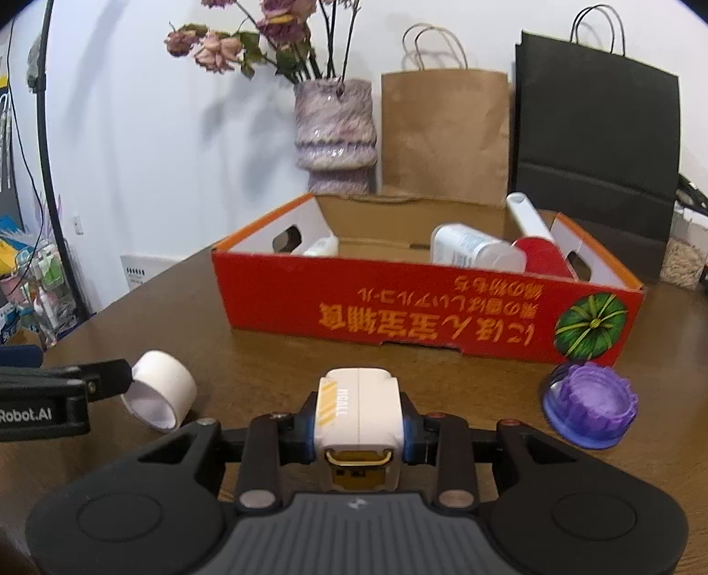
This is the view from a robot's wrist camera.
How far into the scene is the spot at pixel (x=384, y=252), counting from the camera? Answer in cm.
42.3 cm
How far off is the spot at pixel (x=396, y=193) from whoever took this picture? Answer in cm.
53.7 cm
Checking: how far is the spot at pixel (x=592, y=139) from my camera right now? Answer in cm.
33.7 cm
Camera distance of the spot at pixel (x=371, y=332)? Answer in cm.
24.3 cm
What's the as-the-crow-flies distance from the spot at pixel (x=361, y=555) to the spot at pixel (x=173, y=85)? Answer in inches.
37.8 in
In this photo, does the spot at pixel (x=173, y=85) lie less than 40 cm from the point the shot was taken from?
nope
